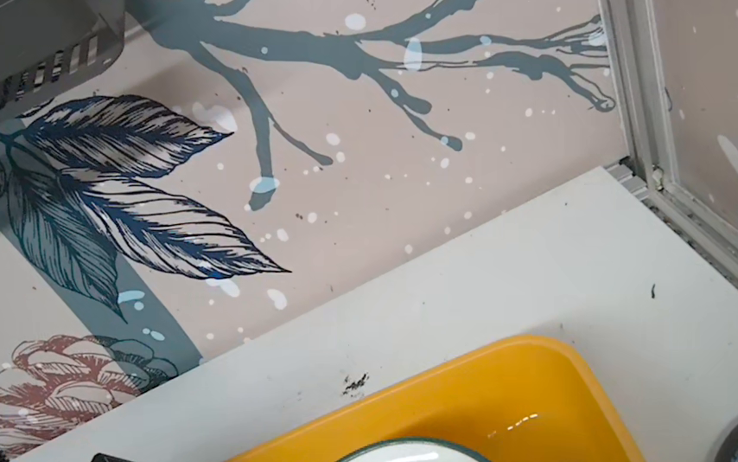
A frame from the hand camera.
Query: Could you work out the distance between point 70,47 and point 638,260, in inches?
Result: About 18.8in.
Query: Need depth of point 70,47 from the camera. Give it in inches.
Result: 15.6in.
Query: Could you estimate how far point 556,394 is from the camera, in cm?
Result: Point 556,394 sits about 41.6cm away.
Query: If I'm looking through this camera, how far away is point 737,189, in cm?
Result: It's roughly 51.9cm from the lens.
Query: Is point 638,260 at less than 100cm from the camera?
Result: Yes.
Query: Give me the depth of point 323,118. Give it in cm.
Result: I'd say 60.9cm.
